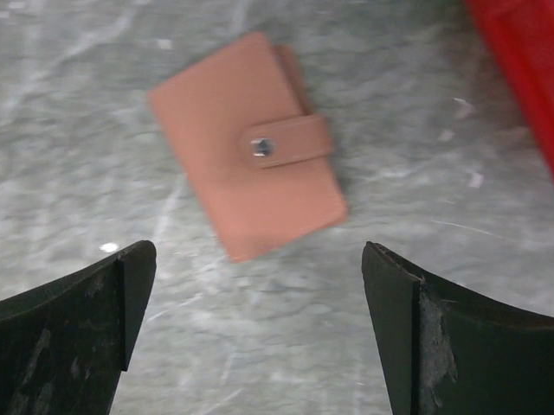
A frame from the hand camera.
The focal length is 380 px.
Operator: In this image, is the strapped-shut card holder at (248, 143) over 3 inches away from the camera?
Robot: yep
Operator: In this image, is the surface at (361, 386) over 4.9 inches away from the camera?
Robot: yep
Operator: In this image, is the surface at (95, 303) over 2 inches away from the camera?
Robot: yep
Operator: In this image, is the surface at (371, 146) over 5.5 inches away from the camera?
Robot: yep
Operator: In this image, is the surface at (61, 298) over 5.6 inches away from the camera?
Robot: nope
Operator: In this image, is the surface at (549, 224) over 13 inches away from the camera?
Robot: nope
